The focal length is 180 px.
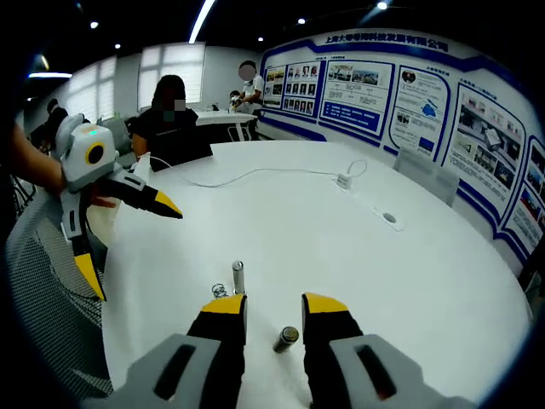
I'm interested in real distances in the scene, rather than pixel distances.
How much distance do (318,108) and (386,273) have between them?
2.98m

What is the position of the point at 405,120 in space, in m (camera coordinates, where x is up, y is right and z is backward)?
(1.034, 1.493, -1.462)

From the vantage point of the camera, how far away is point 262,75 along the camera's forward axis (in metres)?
3.67

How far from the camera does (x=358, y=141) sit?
2162 mm

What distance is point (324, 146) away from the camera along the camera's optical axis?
3.139 ft

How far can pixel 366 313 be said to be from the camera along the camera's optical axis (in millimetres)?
187

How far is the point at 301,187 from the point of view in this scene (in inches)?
18.05

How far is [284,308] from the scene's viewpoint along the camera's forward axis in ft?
0.63

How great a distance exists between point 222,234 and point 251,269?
0.275 feet

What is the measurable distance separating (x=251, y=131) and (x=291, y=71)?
1.79m

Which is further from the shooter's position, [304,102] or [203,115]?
[304,102]

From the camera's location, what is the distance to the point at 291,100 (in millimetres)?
3077

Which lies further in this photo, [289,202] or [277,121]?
[277,121]

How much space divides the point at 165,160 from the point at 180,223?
0.30 m

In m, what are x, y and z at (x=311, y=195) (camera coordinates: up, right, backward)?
(0.037, 0.086, -0.432)

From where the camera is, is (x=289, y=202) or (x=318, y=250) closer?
(x=318, y=250)

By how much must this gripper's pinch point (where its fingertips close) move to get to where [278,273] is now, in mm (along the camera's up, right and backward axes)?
(-25, -1, -110)

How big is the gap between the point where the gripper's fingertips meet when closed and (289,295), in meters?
0.10

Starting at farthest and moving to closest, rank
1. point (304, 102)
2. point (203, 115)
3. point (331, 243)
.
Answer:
point (304, 102)
point (203, 115)
point (331, 243)

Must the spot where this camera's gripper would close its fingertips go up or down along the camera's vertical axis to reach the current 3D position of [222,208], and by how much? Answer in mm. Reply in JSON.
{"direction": "up", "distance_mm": 66}

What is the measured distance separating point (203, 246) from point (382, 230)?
14.18 inches

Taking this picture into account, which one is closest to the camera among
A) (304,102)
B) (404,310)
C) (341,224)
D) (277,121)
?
(404,310)

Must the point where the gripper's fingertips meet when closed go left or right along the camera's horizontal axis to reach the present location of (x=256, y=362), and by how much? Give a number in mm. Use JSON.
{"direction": "left", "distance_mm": 23}

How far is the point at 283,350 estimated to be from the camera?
0.14m

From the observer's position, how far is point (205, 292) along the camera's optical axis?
194 mm

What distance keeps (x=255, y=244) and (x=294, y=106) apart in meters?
3.50

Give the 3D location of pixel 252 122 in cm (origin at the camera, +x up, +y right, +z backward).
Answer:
(132.8, -35.2, -245.2)
